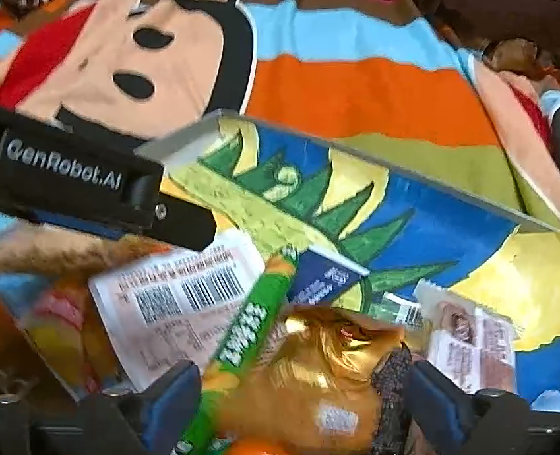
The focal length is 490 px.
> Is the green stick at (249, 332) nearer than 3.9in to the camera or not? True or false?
false
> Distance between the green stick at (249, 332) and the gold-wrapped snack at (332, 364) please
roughly 1.6in
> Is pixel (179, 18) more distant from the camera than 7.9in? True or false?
true
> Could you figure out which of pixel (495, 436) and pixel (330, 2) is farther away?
pixel (330, 2)
